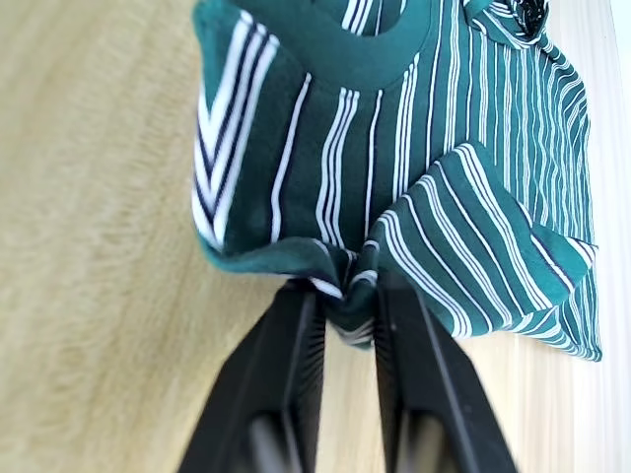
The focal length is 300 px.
Prompt: How far from the camera would you say the point at 41,370 is?
Response: I'd say 0.078 meters.

Prompt: What is the Euclidean distance between the point at 451,84 and the point at 23,386?
Response: 0.225 meters or so.

Prompt: Less than 0.2 meters from the camera: is that where the point at 125,130 is?
Response: Yes.

